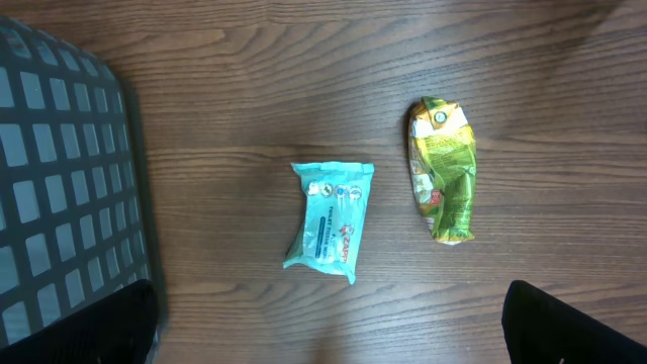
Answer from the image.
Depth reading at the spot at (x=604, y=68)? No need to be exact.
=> 32 cm.
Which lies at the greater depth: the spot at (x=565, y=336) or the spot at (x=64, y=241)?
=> The spot at (x=64, y=241).
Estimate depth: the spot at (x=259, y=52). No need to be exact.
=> 34 cm.
